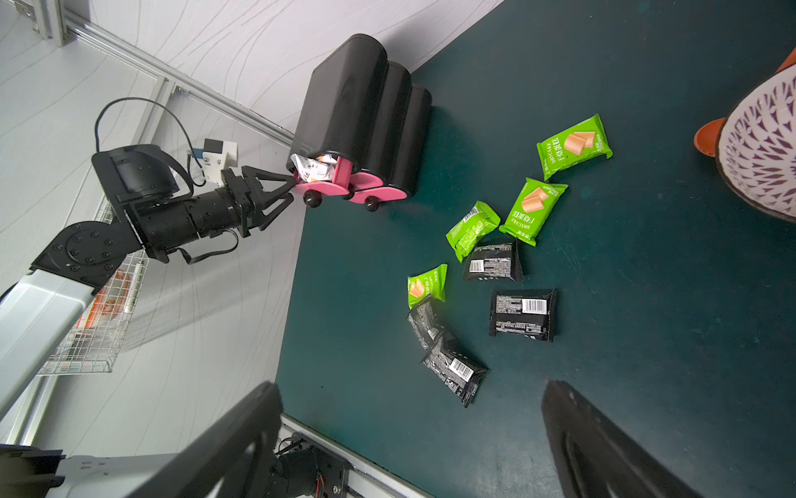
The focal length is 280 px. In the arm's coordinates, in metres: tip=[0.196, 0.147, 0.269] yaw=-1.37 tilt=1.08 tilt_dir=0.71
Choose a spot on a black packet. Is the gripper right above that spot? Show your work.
Black packet: at (523, 310)
Where the gripper would land: (593, 386)
Error right in the picture ≈ -0.049 m
Error up in the picture ≈ 0.074 m
Picture right, in the arm's axes = (cos(yaw), sin(yaw)) = (cos(-1.37), sin(-1.37)) = (0.199, -0.980)
Picture up, in the arm's axes = (-sin(yaw), cos(yaw)) = (0.980, 0.199)
Move = error right × picture right + error up × picture up = -0.049 × (0.199, -0.980) + 0.074 × (0.980, 0.199) = (0.063, 0.063) m
Goal = tip + move = (0.196, 0.147) + (0.063, 0.063) = (0.259, 0.210) m
Distance to move = √(0.063² + 0.063²) = 0.089 m
Lined up (within 0.02 m)? 0.089 ≥ 0.02, so no
